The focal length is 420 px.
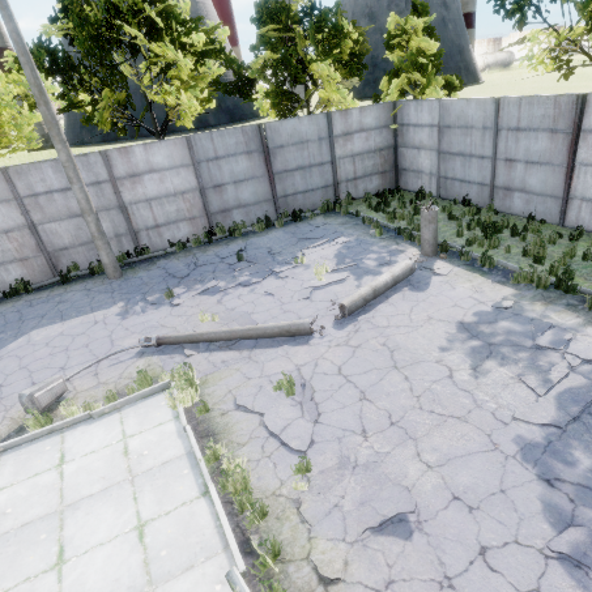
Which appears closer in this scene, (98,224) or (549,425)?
(549,425)

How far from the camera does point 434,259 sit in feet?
40.5

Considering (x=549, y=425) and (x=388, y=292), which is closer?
(x=549, y=425)

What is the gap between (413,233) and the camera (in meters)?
14.4

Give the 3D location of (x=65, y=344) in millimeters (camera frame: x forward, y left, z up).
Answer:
(10988, 5784, -1288)

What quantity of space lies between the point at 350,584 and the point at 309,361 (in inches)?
182

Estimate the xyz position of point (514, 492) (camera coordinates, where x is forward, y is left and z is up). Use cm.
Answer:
(508, -289, -259)

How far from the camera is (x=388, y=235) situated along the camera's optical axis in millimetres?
14606

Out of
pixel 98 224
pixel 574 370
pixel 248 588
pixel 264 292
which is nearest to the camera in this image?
pixel 248 588

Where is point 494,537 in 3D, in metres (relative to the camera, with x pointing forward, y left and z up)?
(4.58, -2.39, -2.91)

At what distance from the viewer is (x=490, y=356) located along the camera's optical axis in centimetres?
777

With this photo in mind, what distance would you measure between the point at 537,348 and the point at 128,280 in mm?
12390

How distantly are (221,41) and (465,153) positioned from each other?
14.1 metres

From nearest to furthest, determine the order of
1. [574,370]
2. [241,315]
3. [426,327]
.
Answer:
[574,370]
[426,327]
[241,315]

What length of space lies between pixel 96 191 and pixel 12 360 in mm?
6980

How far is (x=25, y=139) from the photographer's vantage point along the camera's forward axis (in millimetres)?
16956

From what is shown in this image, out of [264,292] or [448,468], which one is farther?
[264,292]

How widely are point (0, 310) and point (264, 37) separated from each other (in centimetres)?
1618

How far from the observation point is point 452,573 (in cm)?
430

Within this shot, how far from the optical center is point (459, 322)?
904cm

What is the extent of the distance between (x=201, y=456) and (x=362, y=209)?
14.0 meters

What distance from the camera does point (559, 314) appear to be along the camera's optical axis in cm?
870

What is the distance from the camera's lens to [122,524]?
5.70 m
